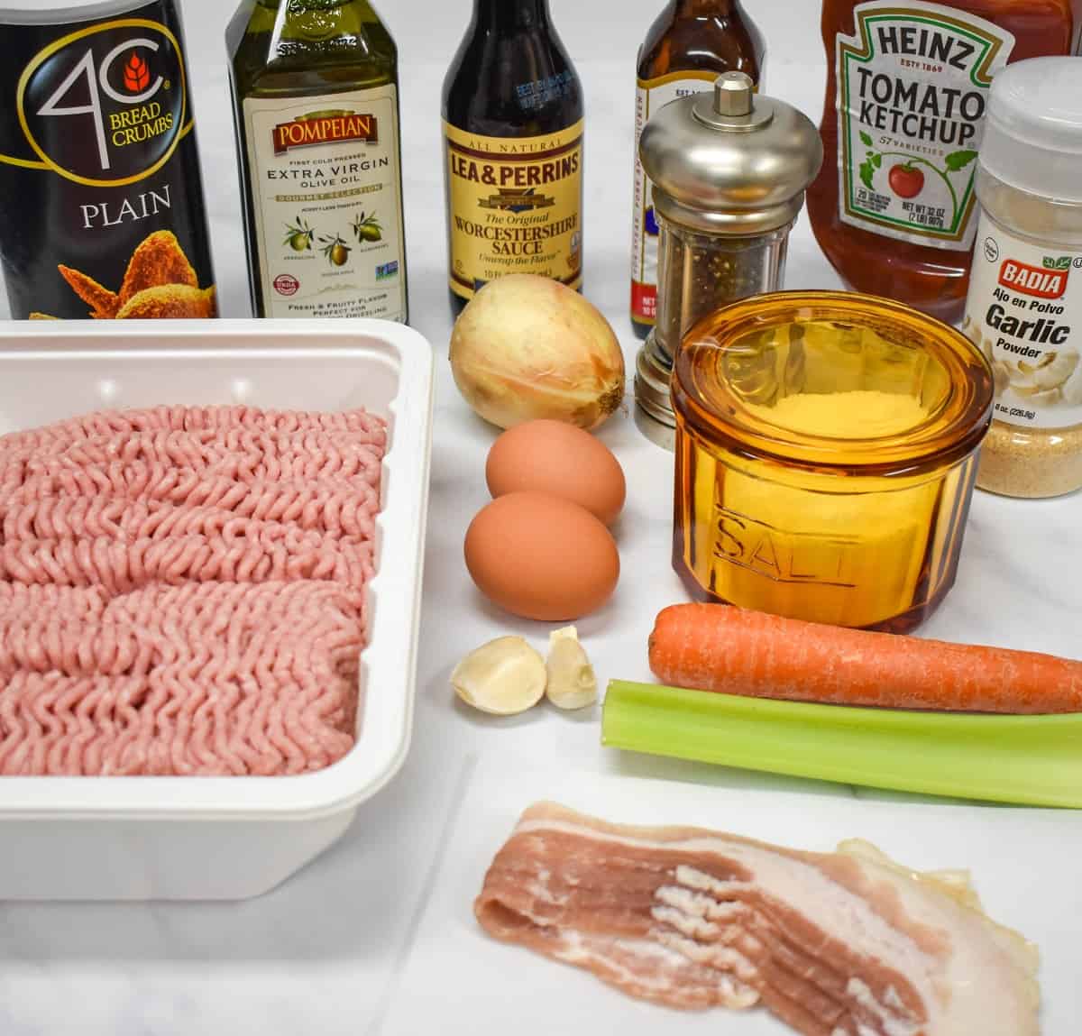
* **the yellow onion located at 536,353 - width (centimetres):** 7.2
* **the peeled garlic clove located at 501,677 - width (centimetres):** 2.8
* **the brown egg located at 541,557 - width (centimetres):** 4.5
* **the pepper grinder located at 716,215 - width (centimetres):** 5.5
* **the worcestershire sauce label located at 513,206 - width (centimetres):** 6.0
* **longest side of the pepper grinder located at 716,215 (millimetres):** 145
